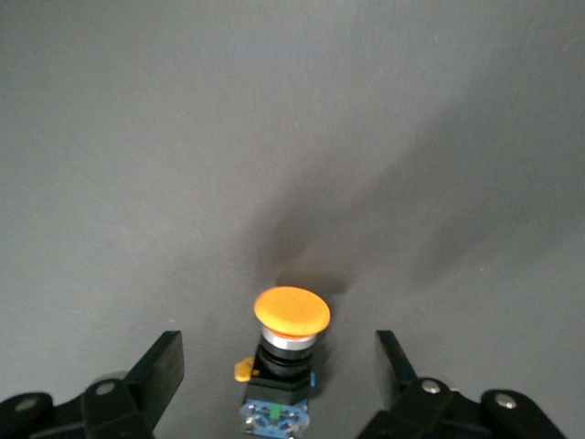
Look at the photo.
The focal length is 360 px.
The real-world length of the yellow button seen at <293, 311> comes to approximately 3.8 cm.
